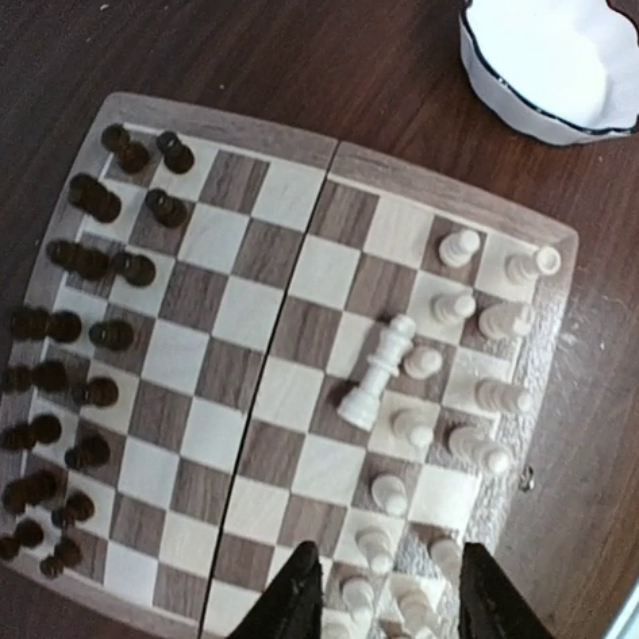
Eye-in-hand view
Gripper aimed at the checkered wooden board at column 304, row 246, within 3 centimeters?
Nope
How far off is the bowl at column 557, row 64 from the hand's fingertips? Use a full sentence.
The bowl lies roughly 31.4 centimeters from the fingertips.
